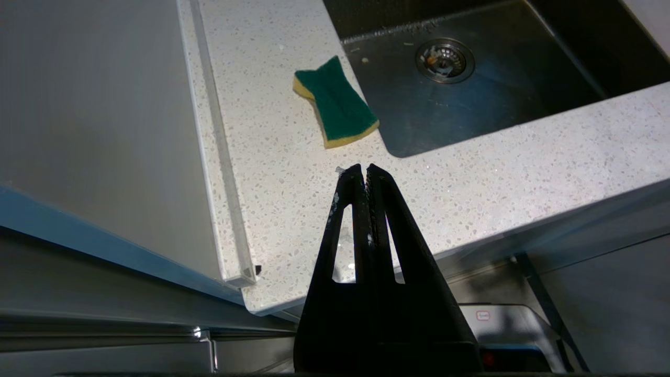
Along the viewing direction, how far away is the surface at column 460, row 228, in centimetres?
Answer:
Around 30.9 cm.
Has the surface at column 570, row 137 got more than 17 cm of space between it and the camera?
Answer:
Yes.
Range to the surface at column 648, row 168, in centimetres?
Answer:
Around 32.2 cm.
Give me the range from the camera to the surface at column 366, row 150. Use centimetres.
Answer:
Around 34.1 cm.
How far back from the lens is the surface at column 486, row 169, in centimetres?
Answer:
Around 32.9 cm.
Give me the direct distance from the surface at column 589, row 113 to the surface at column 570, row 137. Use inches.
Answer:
Around 1.5 in.
